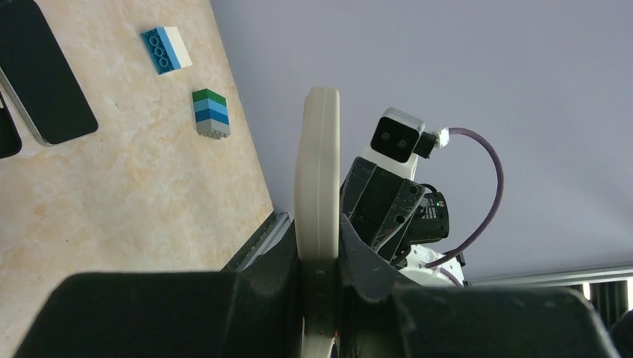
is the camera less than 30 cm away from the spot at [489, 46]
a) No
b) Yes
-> a
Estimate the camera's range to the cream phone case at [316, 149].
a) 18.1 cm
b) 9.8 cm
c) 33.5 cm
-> b
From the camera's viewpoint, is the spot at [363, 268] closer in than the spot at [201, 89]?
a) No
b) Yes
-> b
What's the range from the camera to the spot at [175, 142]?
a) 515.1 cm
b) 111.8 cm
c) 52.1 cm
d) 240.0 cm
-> c
